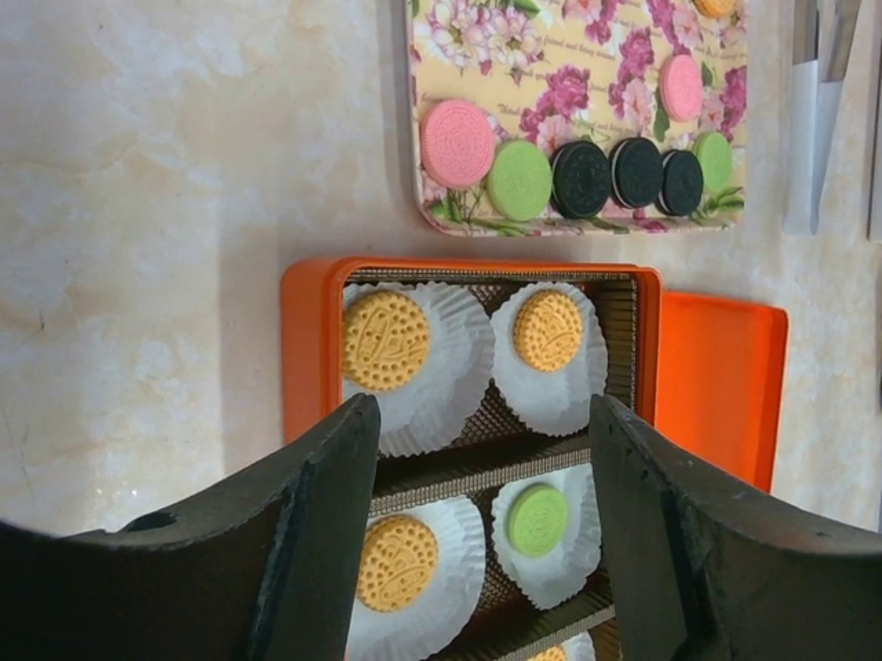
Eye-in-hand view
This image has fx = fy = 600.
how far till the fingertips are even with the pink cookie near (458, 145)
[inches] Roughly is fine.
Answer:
about 8 inches
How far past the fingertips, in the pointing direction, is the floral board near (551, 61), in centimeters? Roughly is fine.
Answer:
about 27 centimeters
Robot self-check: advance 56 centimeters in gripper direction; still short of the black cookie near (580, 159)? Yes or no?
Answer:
no
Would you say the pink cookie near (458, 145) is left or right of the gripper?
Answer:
left
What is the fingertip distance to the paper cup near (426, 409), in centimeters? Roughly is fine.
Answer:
about 17 centimeters
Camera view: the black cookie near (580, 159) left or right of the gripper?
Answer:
right
